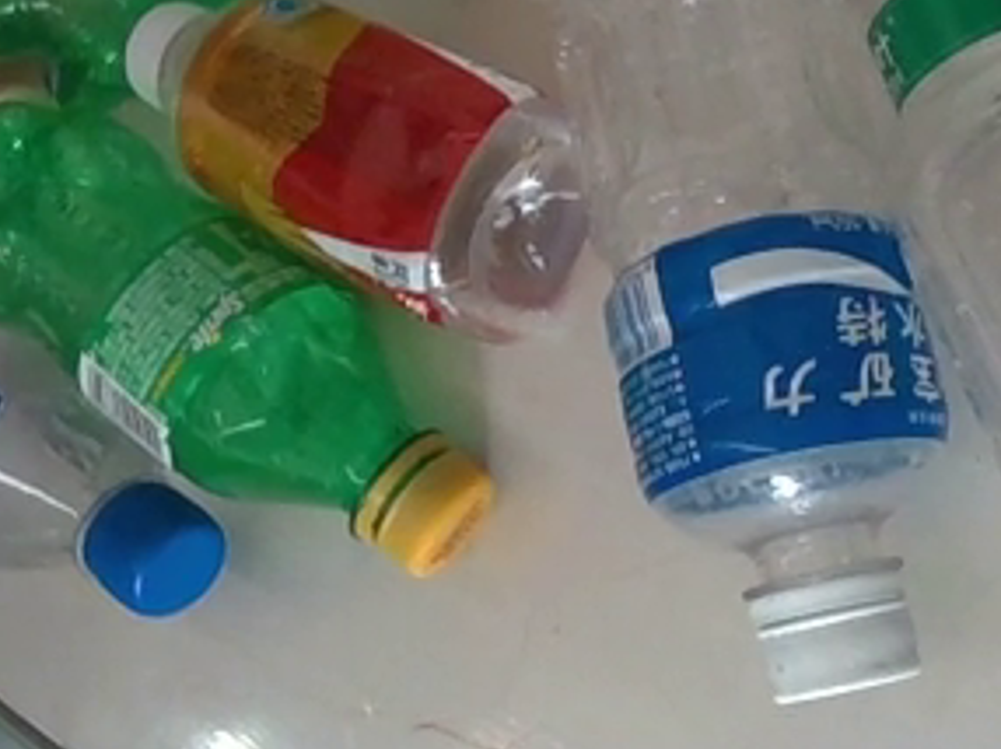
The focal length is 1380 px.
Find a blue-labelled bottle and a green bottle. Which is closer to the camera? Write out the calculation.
Blue-labelled bottle: at (768, 327), depth ≈ 25.3 cm
Green bottle: at (232, 358), depth ≈ 31.7 cm
Comparison: 25.3 < 31.7
Closer to the camera: blue-labelled bottle
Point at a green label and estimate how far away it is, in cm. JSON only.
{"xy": [946, 8], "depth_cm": 26.4}
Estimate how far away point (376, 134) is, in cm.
30.0
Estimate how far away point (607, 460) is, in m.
0.333
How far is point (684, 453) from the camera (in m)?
0.257
